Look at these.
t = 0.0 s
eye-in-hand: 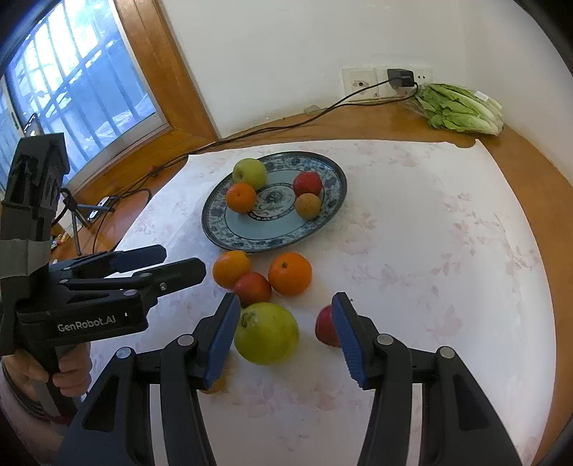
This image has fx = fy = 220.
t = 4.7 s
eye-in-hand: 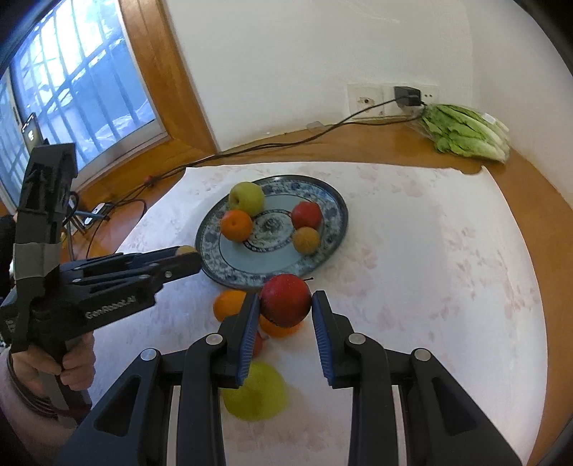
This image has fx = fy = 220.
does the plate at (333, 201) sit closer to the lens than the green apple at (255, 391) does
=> No.
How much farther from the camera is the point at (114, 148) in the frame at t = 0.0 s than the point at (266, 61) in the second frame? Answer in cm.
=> 16.1 cm.
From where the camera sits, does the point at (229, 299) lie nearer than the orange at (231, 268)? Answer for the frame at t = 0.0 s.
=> Yes.
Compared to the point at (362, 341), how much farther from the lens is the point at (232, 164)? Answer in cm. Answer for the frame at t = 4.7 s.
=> Approximately 35.0 cm.
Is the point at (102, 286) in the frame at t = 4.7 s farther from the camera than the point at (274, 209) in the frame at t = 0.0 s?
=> No.
